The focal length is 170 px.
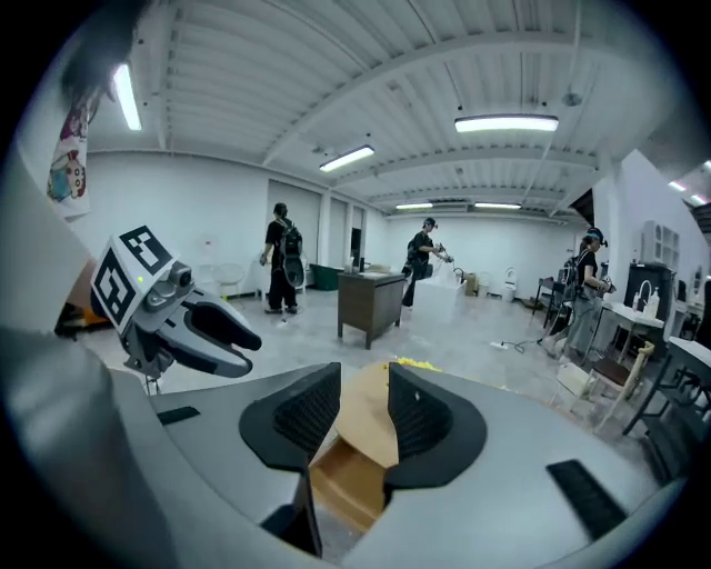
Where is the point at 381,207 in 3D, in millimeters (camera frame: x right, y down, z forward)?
(542, -2603, 5499)

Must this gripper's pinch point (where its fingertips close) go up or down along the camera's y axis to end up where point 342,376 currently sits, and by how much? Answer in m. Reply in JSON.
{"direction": "down", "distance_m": 0.727}

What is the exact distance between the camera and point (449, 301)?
2493mm

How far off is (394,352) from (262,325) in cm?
173.2

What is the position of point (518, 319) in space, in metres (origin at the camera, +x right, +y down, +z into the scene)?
(3.027, 0.737, 2.617)

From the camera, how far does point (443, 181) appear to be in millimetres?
3510

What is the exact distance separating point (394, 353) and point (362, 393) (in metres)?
1.136

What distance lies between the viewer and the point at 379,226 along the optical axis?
5786mm

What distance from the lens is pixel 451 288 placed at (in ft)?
8.118

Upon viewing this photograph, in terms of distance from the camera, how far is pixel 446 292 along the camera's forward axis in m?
2.517

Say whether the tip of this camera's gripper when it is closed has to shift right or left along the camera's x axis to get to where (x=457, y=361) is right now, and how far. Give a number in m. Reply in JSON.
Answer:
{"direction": "right", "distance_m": 0.937}

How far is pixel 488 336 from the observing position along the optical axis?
202.9 centimetres

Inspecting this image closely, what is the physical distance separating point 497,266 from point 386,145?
456.0 cm

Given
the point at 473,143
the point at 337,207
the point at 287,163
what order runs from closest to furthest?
1. the point at 473,143
2. the point at 287,163
3. the point at 337,207

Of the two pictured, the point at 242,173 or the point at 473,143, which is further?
the point at 242,173

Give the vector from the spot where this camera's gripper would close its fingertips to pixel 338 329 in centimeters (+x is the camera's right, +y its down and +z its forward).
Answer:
(-31.6, 49.8, 180.2)

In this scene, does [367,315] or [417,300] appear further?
[417,300]

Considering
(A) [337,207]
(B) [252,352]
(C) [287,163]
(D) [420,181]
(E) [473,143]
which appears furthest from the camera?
(A) [337,207]

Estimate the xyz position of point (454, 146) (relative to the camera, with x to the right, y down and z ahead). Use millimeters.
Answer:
(1463, -2247, 2115)

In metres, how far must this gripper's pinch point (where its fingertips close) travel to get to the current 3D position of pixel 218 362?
0.138

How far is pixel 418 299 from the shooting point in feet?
9.321

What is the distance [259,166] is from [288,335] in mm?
3319

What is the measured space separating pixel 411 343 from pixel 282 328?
1.620 metres

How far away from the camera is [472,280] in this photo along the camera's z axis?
4.582 m

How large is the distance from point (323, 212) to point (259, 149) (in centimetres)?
218.2

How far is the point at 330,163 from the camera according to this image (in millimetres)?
2585

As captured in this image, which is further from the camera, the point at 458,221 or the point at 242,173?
the point at 458,221
